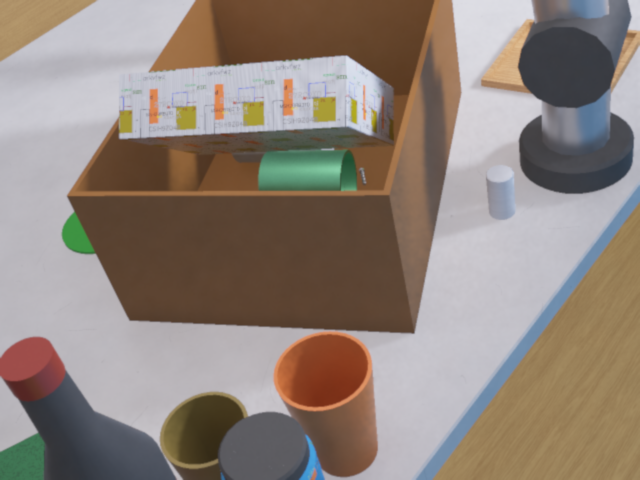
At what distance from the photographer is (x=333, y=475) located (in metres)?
0.72

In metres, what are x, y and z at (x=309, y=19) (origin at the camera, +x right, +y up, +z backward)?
(-0.013, 0.270, -1.062)

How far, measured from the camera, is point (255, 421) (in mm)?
593

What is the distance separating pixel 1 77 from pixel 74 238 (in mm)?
485

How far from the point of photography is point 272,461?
22.29 inches

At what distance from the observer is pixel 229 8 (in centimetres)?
107.7

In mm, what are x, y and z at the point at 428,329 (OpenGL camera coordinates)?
(102, -84, -814)

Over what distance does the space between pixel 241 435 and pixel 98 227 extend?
0.31 meters

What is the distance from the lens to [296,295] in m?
0.81

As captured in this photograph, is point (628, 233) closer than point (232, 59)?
No

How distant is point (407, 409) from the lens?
29.59 inches

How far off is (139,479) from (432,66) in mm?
540

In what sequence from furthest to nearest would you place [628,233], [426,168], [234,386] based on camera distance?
[628,233] → [426,168] → [234,386]

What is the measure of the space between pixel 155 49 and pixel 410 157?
684 millimetres

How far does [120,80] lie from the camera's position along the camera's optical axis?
0.80 metres

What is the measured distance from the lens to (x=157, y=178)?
94.4cm

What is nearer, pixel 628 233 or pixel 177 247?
pixel 177 247
